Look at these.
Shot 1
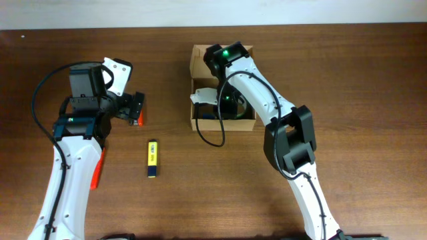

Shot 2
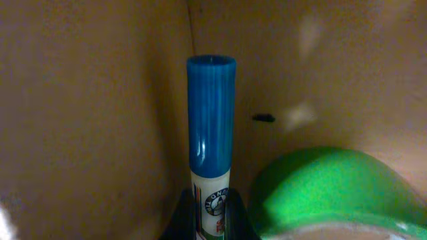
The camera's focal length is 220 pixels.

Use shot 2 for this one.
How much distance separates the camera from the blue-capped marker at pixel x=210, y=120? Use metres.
0.071
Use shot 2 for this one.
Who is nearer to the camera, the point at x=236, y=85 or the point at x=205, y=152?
point at x=205, y=152
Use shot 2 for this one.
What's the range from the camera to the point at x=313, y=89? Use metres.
0.111
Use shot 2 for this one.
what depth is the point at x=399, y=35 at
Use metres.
0.094
